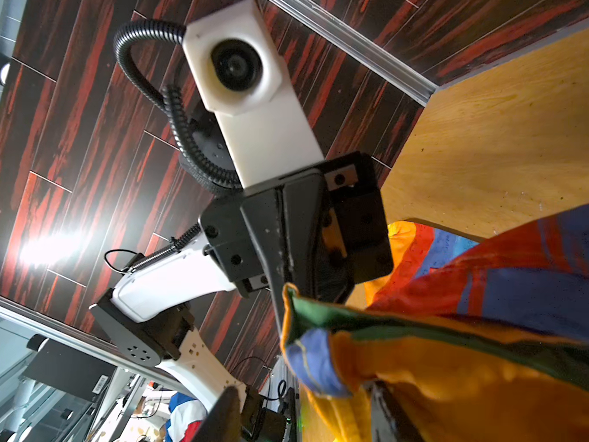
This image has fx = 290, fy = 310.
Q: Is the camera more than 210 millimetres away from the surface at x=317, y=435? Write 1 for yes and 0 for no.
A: 1
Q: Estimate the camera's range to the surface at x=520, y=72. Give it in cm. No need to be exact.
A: approx. 42 centimetres
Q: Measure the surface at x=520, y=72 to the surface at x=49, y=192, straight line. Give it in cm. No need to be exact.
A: approx. 101 centimetres
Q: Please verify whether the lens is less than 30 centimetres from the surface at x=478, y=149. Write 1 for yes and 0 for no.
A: 0
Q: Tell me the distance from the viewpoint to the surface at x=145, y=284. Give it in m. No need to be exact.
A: approx. 0.33 metres
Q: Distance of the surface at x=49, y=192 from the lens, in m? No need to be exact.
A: approx. 0.74 metres
